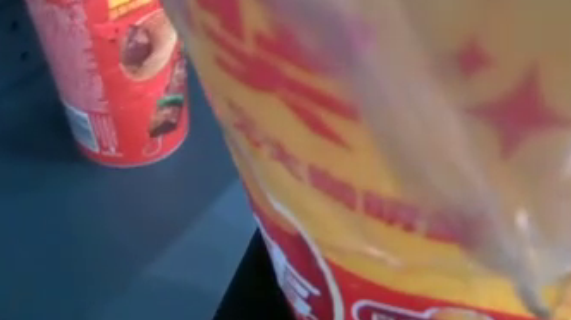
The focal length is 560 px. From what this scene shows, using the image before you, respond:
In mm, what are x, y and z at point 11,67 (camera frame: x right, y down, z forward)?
(-161, -55, 368)

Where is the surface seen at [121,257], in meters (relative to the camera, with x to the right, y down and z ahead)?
(-0.084, 0.051, 0.316)

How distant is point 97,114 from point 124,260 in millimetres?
77

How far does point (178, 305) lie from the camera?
0.301 meters

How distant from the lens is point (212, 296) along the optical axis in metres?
0.305

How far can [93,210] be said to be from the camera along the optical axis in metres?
0.333

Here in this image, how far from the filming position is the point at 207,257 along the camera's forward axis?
320 millimetres

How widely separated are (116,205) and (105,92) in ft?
0.230

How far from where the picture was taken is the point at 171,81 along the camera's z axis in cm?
32.3

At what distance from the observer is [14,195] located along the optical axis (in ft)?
1.099

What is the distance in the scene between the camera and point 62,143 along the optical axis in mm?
361

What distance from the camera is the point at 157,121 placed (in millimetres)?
332

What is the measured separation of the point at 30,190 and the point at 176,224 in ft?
0.267

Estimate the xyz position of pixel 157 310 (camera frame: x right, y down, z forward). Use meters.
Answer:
(-0.062, 0.075, 0.299)

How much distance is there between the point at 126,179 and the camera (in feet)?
1.143
